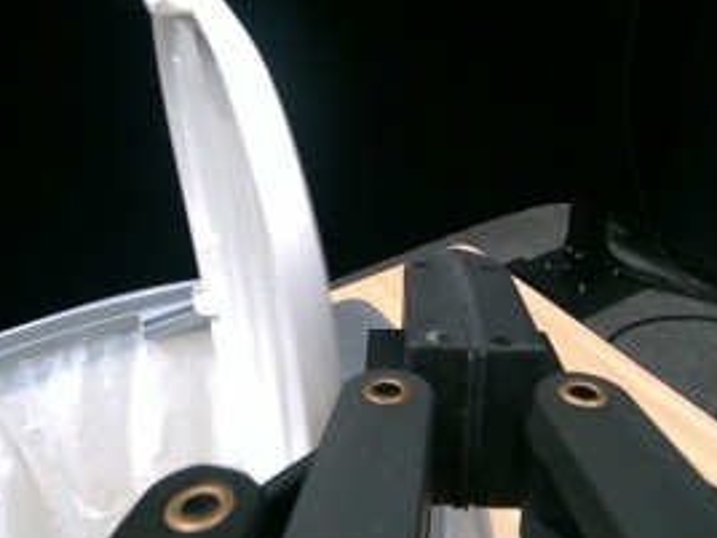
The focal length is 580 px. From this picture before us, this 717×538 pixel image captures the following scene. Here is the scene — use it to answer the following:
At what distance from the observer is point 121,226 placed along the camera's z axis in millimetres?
995

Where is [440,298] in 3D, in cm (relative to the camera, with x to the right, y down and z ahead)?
(1.3, 0.5, 9.3)

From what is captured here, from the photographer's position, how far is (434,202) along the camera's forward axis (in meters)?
1.402

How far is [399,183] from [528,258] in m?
0.588

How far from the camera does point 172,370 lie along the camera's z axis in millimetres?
253

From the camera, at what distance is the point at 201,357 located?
25.4 centimetres

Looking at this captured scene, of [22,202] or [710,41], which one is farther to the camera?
[710,41]

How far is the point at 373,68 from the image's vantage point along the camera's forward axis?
1161 mm

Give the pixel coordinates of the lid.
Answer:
[239,226]

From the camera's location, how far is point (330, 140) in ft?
3.905

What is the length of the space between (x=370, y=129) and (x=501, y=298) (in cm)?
117.2

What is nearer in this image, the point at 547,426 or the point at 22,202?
the point at 547,426

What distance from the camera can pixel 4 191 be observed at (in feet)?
2.913

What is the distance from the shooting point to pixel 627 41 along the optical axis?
126.6 cm

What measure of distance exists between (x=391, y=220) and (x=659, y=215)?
78.2 cm

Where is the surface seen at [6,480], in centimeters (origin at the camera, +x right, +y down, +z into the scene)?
(-13.3, 8.0, 23.0)

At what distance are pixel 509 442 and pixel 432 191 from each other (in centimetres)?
133.1

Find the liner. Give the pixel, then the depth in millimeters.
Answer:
(78, 426), 243 millimeters

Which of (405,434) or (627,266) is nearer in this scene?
(405,434)
